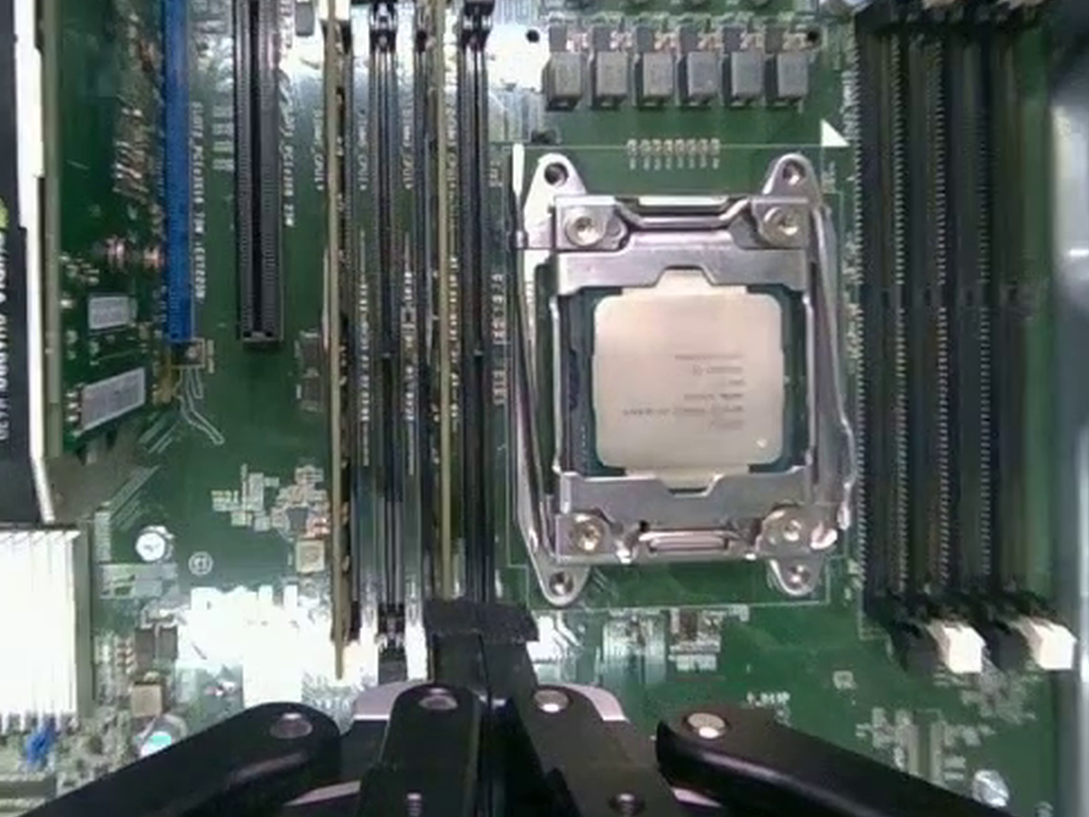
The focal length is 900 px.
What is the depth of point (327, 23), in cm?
18.6
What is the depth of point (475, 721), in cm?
11.0
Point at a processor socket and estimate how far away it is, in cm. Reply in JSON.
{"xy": [689, 383], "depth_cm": 20.0}
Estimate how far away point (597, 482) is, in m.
0.201
